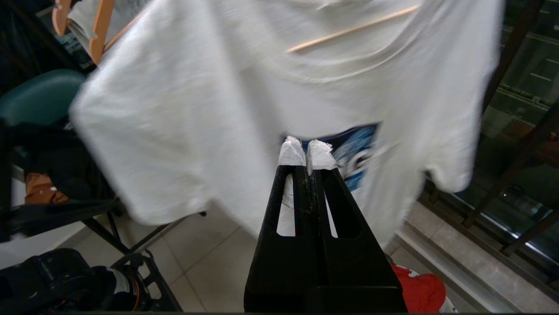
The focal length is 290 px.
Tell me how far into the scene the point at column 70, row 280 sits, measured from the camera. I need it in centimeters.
The point at column 70, row 280 sits about 39.9 centimeters away.

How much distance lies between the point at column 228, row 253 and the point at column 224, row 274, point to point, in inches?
It comes to 4.0 inches.

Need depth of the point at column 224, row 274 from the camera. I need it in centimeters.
Close to 131.2 centimeters.

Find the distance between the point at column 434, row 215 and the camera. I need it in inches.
Maybe 40.5 inches.

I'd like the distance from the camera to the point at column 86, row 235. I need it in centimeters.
Estimated at 159.3 centimeters.

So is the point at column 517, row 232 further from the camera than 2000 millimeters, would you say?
No.

